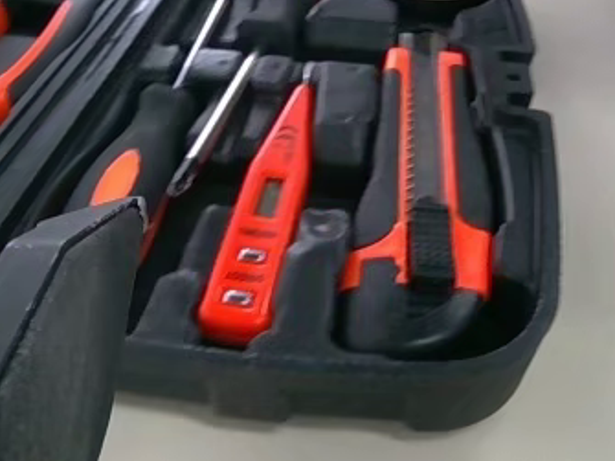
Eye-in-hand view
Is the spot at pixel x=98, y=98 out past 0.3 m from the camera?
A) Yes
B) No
B
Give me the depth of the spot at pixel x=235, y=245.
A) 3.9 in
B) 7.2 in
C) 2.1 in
B
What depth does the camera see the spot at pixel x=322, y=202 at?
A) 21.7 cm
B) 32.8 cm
A
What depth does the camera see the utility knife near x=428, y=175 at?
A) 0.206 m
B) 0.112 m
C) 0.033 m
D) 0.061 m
A
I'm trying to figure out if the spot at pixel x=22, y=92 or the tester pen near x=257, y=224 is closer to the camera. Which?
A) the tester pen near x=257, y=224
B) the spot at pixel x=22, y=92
A
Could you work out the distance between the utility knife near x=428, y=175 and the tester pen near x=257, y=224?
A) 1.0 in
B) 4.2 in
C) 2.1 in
C
